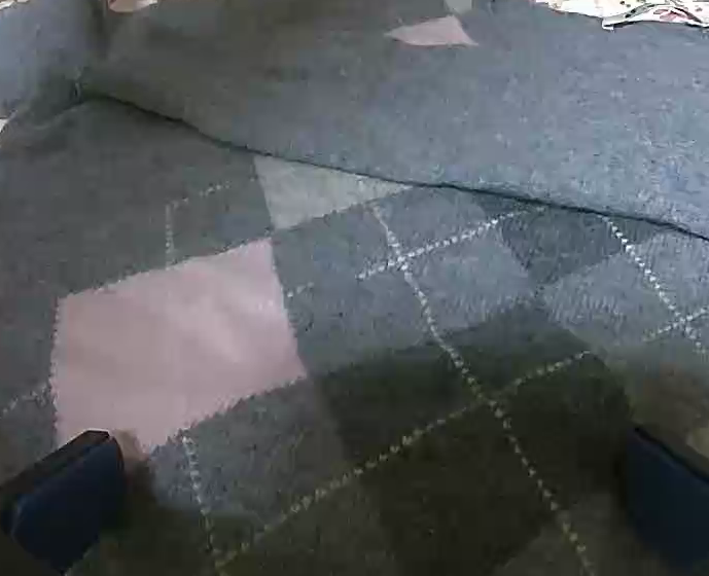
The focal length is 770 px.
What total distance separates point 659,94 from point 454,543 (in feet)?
0.71

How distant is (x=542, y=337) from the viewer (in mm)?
165

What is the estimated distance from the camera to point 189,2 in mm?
357

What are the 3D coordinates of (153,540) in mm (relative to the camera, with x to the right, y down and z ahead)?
(-35, 44, 125)

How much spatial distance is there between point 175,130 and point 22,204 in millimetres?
61

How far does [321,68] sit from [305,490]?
196 mm

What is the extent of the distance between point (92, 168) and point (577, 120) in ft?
0.54

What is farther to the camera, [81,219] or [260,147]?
[260,147]

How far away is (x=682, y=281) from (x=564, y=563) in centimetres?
9.6

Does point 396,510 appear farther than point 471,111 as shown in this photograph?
No

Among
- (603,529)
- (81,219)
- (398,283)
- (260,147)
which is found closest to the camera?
(603,529)

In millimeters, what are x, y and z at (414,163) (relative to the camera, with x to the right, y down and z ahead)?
(18, -38, 230)

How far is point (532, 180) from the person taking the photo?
0.22 meters

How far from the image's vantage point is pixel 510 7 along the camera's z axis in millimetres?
353

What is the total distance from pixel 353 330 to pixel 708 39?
0.850ft

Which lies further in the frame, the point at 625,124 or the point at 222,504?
the point at 625,124

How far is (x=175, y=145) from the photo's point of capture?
24.3 cm

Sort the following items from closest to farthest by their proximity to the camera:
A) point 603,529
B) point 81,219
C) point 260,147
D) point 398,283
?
1. point 603,529
2. point 398,283
3. point 81,219
4. point 260,147

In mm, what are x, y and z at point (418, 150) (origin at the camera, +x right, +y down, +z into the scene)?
(20, -43, 236)

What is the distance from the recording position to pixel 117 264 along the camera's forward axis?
190 mm

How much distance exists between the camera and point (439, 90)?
0.27 metres

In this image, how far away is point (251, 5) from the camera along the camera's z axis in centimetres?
35.0

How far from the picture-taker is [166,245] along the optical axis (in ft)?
0.65
